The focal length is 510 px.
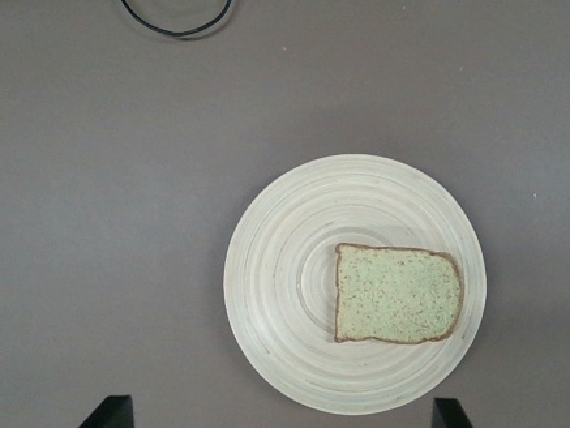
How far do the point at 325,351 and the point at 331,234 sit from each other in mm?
141

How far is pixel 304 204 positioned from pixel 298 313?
13.2 cm

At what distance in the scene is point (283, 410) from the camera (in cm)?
61.7

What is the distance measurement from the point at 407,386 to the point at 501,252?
0.200 meters

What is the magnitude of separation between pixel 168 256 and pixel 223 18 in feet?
0.989

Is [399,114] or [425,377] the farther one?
[399,114]

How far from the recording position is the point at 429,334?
0.563 metres

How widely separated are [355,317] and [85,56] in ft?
1.514

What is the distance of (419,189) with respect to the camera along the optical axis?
0.578 meters

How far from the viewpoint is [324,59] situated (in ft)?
2.065

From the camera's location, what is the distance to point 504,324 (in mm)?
601

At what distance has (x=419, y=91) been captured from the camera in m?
0.620

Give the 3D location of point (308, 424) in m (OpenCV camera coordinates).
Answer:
(0.029, 0.261, 0.614)

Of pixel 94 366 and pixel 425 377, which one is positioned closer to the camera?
pixel 425 377

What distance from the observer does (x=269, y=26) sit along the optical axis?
25.01 inches

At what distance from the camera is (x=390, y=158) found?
62.2 centimetres

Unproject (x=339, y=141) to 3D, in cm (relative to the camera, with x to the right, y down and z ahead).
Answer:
(6.8, -8.9, 62.7)

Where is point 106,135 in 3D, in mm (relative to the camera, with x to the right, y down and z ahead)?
(-221, -97, 644)

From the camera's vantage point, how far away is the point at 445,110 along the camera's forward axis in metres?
0.617

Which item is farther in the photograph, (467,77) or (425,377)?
(467,77)

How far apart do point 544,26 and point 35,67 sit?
0.632 m
